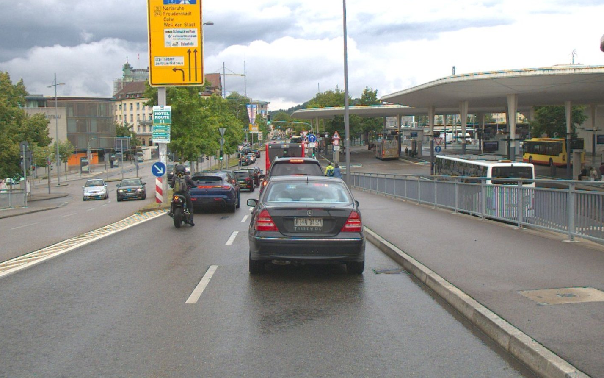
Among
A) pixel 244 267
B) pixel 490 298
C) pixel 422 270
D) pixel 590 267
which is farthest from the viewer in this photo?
pixel 244 267

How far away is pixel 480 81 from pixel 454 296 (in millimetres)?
33198

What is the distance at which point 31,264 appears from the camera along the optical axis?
35.5ft

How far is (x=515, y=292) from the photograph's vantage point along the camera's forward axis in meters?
7.54

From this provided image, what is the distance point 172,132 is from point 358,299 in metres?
32.3

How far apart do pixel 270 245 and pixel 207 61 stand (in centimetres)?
2086

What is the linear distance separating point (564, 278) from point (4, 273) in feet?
25.1

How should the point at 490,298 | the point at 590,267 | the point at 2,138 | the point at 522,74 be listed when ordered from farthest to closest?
the point at 2,138 > the point at 522,74 > the point at 590,267 > the point at 490,298

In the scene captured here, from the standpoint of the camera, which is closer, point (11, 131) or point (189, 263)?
point (189, 263)

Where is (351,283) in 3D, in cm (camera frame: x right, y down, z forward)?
(66, 121, 924)

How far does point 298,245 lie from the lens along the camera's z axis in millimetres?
9223

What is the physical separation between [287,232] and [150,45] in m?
21.4

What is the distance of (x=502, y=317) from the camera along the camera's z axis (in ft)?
21.2

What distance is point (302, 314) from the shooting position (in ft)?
29.9

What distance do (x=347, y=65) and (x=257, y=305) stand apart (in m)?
17.1

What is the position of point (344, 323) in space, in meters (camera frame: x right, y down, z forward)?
(0.43, 1.29, 6.96)

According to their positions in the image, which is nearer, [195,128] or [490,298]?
[490,298]

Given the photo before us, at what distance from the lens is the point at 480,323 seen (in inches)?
271

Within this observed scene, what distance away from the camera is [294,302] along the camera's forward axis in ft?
26.1

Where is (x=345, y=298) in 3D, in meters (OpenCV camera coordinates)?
(0.52, 1.24, 8.22)

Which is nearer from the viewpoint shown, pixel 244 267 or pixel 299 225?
pixel 299 225

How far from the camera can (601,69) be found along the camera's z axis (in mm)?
35723

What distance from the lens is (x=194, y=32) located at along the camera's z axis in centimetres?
2874
